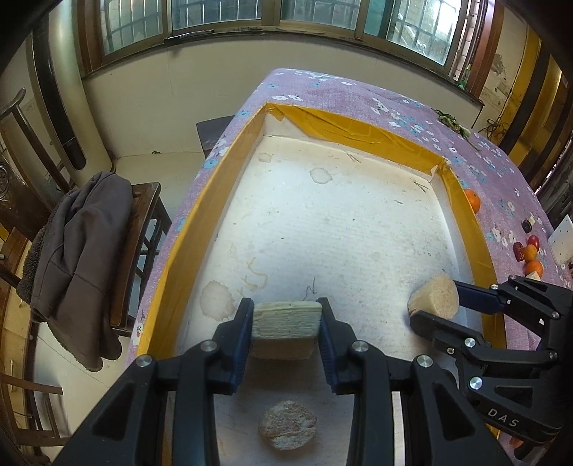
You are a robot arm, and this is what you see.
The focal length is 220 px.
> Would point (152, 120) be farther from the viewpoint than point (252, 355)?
yes
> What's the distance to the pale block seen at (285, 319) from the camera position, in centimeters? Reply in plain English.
From the lens, the pale block seen at (285, 319) is about 9.9 cm away.
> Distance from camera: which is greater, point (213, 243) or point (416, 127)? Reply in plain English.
Checking point (213, 243) against point (416, 127), the farther from the camera turns out to be point (416, 127).
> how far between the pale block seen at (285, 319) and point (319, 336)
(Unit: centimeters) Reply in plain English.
The segment joining the pale block seen at (285, 319) and point (319, 336) has a length of 1.8 cm.
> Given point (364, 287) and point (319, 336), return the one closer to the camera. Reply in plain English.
Of point (319, 336) and point (364, 287), the one nearer the lens is point (319, 336).
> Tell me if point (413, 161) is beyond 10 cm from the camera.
yes
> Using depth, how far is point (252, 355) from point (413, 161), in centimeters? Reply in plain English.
In the real scene, point (252, 355) and point (413, 161) are separated by 26.5 cm, point to point.
